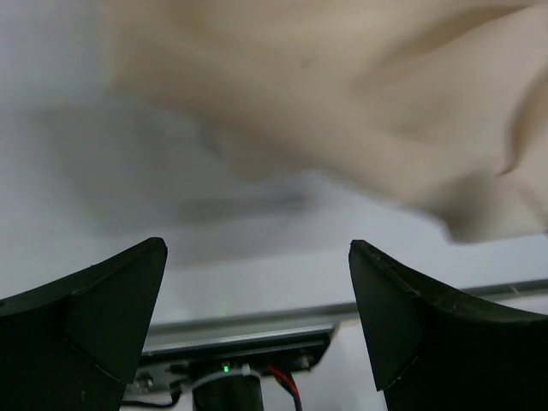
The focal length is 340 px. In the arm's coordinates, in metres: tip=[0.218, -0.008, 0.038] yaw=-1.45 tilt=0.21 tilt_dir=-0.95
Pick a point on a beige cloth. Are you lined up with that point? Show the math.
Beige cloth: pixel (415, 98)
Spot straight below the gripper: (246, 199)
Gap right in the image ≈ 0.075 m
Gap up in the image ≈ 0.049 m
Image right, in the arm's axes = (cos(yaw), sin(yaw)) = (cos(-1.45), sin(-1.45)) = (0.121, -0.993)
Image up, in the arm's axes = (-sin(yaw), cos(yaw)) = (0.993, 0.121)
Move = gap right × image right + gap up × image up = 0.075 × (0.121, -0.993) + 0.049 × (0.993, 0.121) = (0.058, -0.069) m
New position = tip + move = (0.218, -0.008) + (0.058, -0.069) = (0.276, -0.077) m
Distance to move = √(0.058² + (-0.069)²) = 0.090 m
Lined up (within 0.02 m)? 0.090 ≥ 0.02, so no
